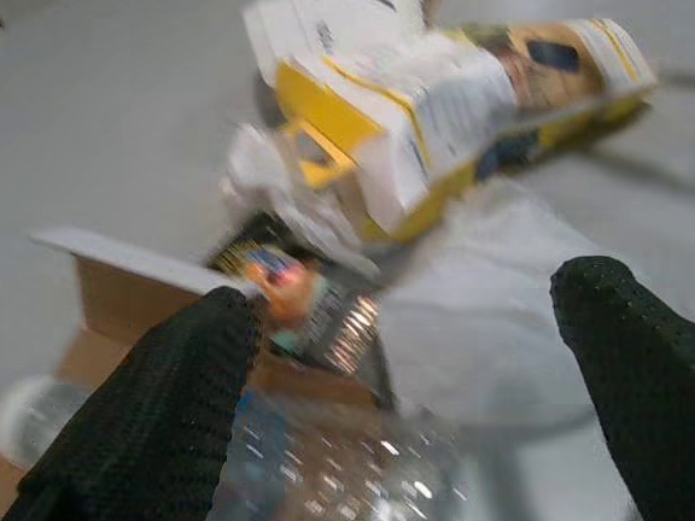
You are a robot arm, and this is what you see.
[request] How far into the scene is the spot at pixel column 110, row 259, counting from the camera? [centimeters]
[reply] 17.5 centimeters
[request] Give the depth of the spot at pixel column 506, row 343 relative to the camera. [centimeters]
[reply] 15.2 centimeters
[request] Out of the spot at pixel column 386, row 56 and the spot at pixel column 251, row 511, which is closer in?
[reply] The spot at pixel column 251, row 511
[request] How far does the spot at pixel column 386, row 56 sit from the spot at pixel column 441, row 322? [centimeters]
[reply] 14.0 centimeters
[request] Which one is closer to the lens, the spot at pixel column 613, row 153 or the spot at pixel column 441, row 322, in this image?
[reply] The spot at pixel column 441, row 322
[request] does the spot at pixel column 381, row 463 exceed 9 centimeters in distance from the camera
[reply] Yes
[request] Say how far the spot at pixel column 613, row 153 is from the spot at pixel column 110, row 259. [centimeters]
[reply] 23.6 centimeters
